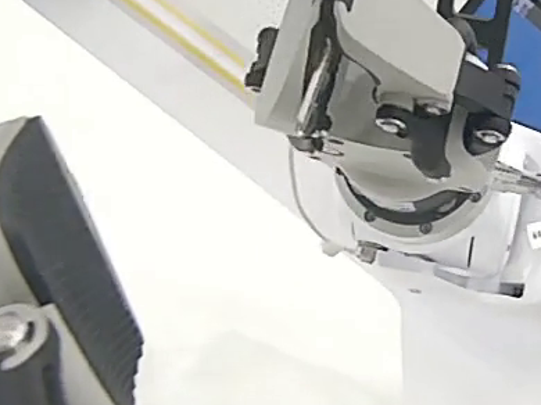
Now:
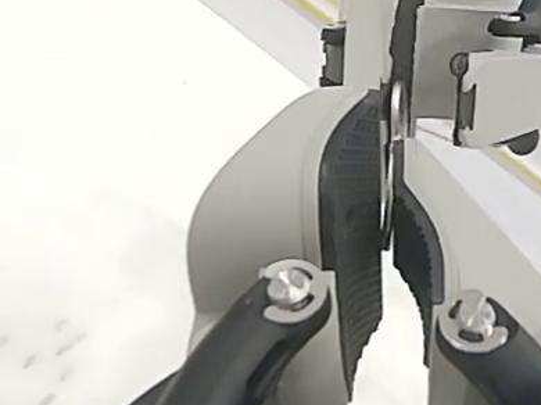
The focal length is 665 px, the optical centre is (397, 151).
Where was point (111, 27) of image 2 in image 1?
[79, 139]
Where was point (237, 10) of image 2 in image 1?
[207, 115]
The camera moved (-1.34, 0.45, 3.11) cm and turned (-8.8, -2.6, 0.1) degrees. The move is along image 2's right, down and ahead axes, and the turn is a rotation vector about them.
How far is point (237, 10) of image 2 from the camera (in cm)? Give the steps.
Match in image 1: (207, 115)
Lens distortion: small
Corrected for the turn = (207, 115) rotated by (8.8, 2.6, -0.1) degrees = (236, 12)
Disparity in y = 12 - 10 = 2 px, too small to triangulate
Estimated depth ≈ 249.4 cm
